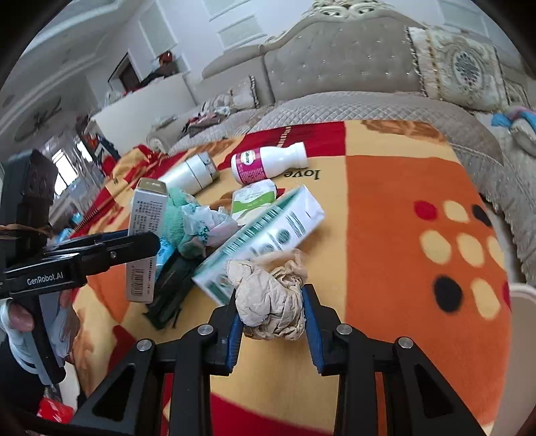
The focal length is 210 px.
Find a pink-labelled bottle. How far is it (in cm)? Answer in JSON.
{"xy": [268, 163], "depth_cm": 27.3}
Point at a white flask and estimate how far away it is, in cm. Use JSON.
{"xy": [191, 175], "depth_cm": 32.2}
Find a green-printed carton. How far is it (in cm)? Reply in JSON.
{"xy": [268, 235], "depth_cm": 15.6}
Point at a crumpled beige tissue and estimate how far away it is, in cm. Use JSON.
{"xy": [271, 301], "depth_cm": 9.3}
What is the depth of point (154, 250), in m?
0.135
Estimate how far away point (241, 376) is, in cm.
12.8
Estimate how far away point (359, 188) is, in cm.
22.2
